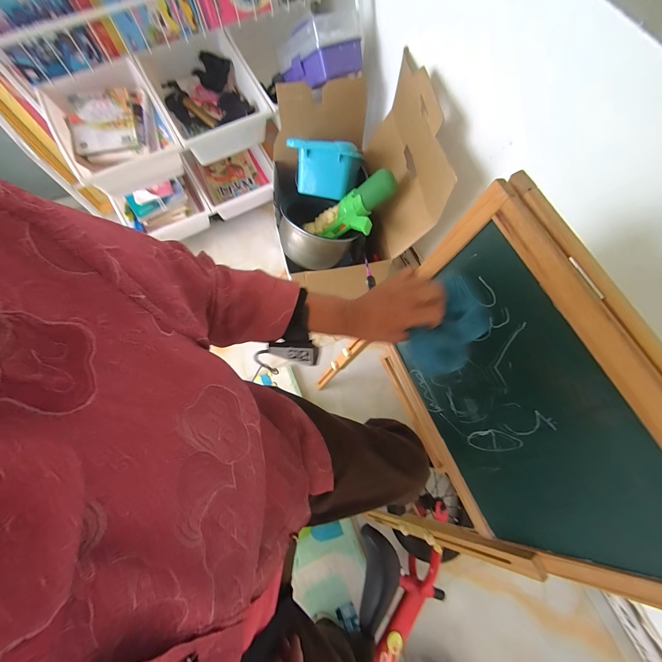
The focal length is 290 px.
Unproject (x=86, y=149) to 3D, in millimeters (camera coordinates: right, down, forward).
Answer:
(-693, -513, 821)

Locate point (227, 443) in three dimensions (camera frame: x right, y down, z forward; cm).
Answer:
(-8.5, 9.3, 23.9)

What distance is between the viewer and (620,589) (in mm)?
304

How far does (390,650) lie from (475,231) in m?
0.962

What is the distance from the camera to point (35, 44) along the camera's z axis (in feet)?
2.030

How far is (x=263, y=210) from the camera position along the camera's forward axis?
1.214 meters

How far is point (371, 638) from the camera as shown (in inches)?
27.21

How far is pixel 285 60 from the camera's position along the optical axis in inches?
35.74

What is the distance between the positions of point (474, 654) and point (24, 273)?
1279 millimetres

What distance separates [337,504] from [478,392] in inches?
11.45

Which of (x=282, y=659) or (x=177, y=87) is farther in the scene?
(x=177, y=87)

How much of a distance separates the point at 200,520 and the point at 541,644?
3.751 ft

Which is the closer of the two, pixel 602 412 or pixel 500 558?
pixel 602 412

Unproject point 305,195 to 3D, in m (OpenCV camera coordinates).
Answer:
(-0.075, -0.405, 0.870)

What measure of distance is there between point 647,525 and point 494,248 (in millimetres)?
326

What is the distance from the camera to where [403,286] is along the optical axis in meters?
0.370

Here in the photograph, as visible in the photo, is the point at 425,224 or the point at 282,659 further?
the point at 425,224

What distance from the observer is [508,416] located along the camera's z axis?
38.1 centimetres

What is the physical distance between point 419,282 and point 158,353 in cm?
29.4

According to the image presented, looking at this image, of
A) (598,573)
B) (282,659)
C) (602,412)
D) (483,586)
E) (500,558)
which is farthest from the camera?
(483,586)

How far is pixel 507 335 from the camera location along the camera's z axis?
0.354 meters

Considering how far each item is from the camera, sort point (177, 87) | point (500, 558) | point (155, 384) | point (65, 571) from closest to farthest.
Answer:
point (65, 571)
point (155, 384)
point (500, 558)
point (177, 87)

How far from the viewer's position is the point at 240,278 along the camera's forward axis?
1.207ft
